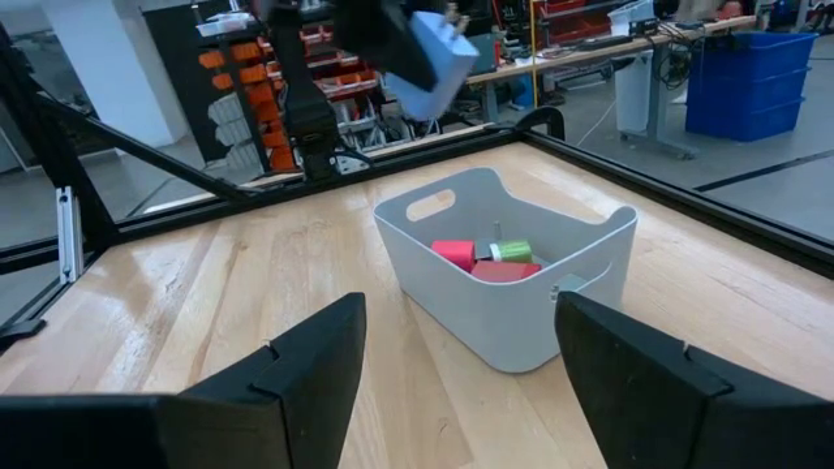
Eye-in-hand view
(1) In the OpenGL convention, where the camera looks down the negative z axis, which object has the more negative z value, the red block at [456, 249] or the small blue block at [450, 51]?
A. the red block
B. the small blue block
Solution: A
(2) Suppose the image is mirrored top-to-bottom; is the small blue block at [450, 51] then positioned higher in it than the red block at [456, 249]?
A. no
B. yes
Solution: A
